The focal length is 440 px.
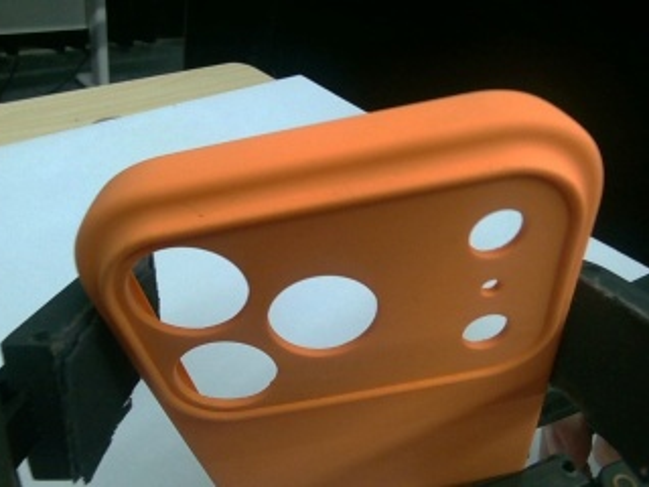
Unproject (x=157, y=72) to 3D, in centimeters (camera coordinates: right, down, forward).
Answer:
(-74.8, -76.5, 192.3)

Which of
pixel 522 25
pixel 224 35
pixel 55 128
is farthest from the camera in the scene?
pixel 224 35

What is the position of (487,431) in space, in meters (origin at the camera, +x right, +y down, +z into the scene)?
(0.035, 0.040, 0.095)

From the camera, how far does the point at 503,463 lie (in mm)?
103

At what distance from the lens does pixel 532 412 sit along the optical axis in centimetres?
9.3

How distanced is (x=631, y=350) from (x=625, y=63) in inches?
32.75

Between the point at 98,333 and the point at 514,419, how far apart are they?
0.273 ft

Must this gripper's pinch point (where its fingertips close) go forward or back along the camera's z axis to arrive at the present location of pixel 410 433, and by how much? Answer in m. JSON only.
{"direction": "back", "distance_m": 0.021}

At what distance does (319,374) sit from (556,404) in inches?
3.62

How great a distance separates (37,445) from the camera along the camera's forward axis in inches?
2.59

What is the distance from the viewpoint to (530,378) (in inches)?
3.40

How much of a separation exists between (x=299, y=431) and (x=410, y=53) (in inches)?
42.12

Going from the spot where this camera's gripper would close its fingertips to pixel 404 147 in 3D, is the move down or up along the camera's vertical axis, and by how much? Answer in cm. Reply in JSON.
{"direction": "up", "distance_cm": 2.0}

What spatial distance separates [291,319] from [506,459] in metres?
0.176

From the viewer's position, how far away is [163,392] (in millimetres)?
79

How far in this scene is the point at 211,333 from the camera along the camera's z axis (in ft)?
0.236

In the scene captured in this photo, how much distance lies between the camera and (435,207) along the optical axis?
61 mm

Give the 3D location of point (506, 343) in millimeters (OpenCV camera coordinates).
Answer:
(33, 18, 81)

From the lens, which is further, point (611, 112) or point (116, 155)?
point (611, 112)

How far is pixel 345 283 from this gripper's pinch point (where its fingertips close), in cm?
19.1

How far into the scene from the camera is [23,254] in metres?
0.246

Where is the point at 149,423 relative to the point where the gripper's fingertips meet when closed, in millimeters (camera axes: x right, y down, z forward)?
(-85, 76, 85)

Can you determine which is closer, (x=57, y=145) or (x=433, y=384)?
(x=433, y=384)

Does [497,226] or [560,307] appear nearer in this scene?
[560,307]

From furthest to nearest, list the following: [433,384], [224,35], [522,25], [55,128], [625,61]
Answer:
[224,35], [522,25], [625,61], [55,128], [433,384]

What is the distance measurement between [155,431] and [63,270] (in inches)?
4.41

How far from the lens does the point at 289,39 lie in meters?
1.370
